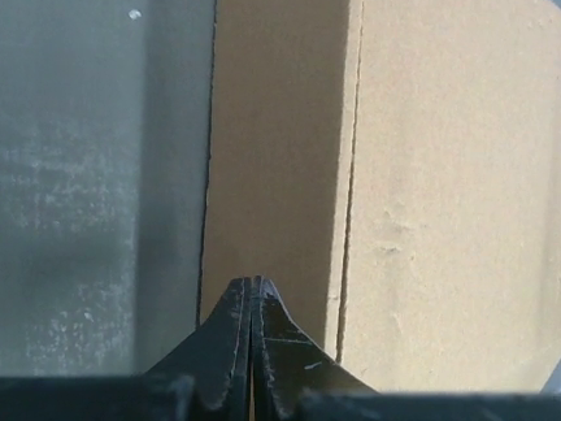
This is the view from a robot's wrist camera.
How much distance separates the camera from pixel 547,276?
29.2 cm
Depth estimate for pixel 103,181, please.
15.8 cm
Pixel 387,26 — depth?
15.5 cm
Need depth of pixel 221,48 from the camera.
18.1 cm
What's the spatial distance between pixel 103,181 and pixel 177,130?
3.3 cm
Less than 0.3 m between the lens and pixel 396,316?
yes
